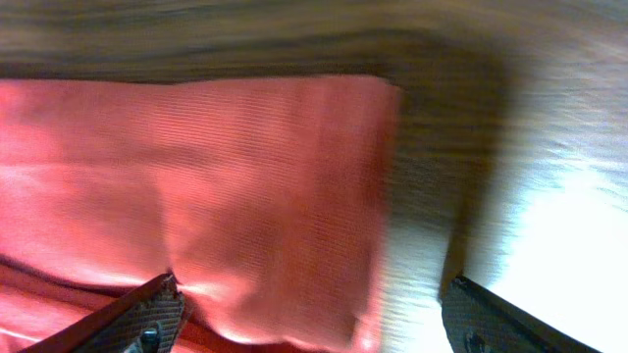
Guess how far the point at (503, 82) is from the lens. around 74 millimetres
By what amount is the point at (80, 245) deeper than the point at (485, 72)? around 38 millimetres
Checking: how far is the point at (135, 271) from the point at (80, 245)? around 24 millimetres
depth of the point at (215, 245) around 96 millimetres
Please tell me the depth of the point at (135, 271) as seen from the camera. around 107 millimetres
